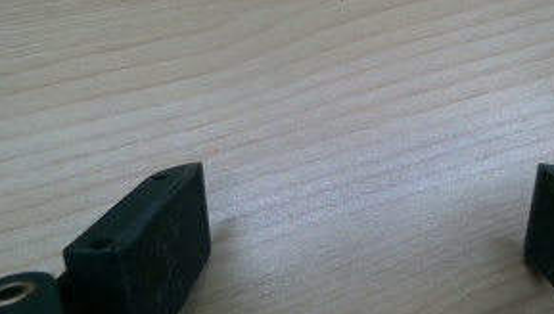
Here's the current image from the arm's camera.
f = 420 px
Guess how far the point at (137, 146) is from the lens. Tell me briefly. 12.2 centimetres or so.
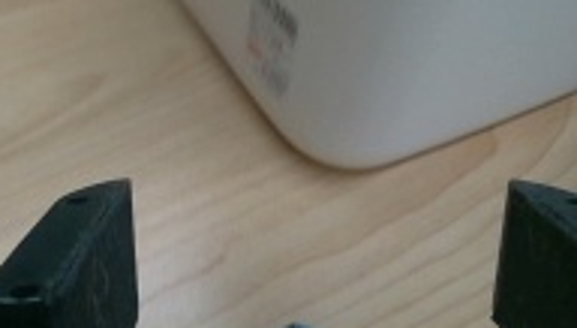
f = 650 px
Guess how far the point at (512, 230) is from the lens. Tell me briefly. 9.9 centimetres or so.
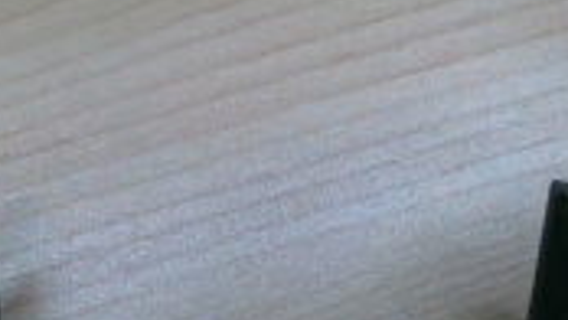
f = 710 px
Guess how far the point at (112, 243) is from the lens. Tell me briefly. 10.7 centimetres or so.
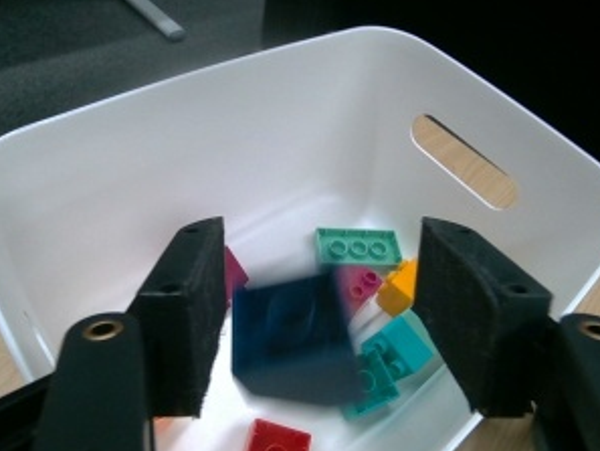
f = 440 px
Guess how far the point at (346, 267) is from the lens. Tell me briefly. 31.5 centimetres or so.
